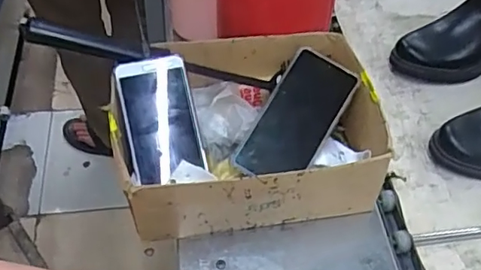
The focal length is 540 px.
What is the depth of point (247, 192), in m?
0.550
